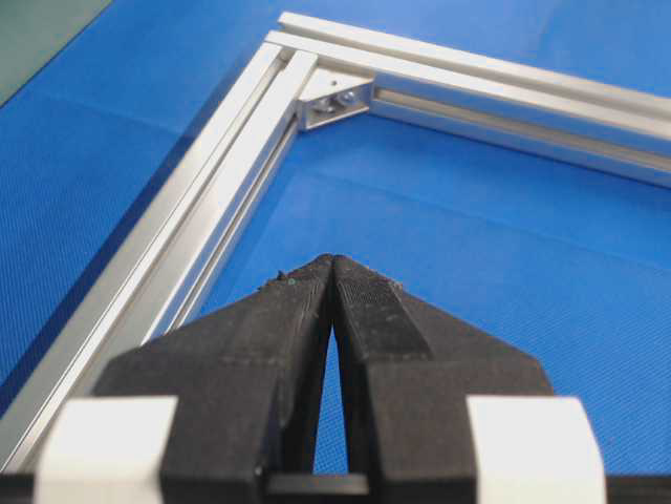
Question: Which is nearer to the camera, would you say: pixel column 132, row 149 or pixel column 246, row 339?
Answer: pixel column 246, row 339

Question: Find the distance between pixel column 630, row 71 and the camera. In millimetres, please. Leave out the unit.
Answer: 380

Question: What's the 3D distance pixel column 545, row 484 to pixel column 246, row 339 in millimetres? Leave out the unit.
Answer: 40

